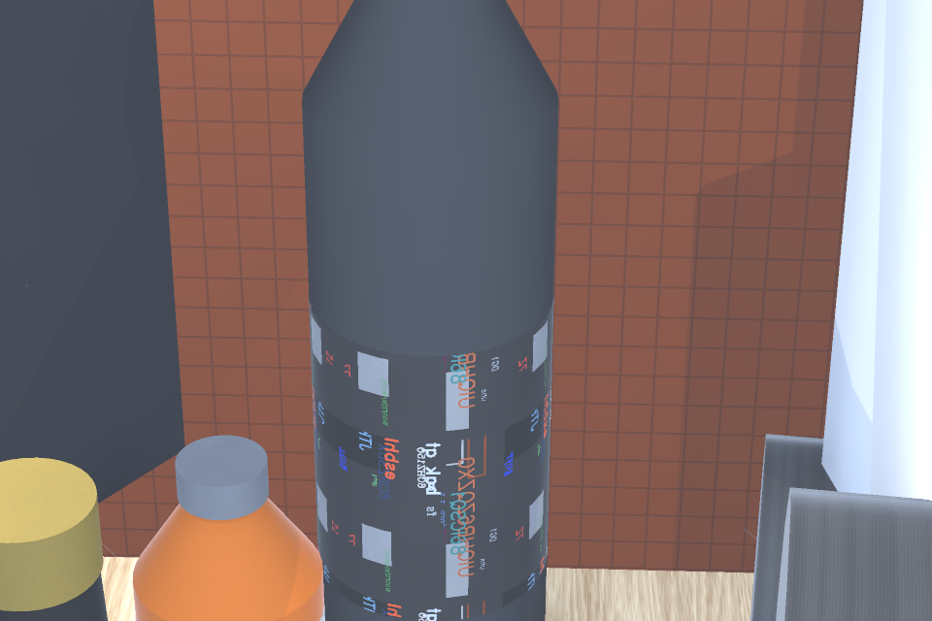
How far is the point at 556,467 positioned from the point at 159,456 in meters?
0.246

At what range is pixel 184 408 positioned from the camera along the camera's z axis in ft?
3.315

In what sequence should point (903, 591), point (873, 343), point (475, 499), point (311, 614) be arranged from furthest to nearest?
point (475, 499) → point (311, 614) → point (873, 343) → point (903, 591)

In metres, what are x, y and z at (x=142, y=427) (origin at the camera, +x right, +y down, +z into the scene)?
(-0.113, 0.041, 0.811)

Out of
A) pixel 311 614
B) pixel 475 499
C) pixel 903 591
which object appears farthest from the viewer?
pixel 475 499

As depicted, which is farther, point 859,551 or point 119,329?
point 119,329

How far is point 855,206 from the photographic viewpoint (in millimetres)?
636

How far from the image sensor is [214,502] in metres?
0.744

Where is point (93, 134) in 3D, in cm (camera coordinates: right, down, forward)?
(-12.0, -5.7, 74.4)

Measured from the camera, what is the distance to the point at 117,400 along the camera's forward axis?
2.612 feet

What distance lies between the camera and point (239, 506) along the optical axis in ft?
2.449

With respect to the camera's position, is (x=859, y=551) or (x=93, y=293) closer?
(x=859, y=551)

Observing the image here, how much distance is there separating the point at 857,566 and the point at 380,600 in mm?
491

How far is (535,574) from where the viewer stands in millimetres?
872

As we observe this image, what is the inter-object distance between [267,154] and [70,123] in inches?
8.53

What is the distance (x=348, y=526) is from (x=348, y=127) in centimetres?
16.2

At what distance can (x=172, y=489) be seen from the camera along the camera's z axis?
1.033 m

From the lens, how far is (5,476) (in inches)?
18.77

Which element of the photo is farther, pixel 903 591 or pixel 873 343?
pixel 873 343

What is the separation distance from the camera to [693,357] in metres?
0.988

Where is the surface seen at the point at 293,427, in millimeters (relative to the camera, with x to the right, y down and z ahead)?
(-75, 51, 1013)

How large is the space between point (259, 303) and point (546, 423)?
0.185 meters

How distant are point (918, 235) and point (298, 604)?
1.183 ft
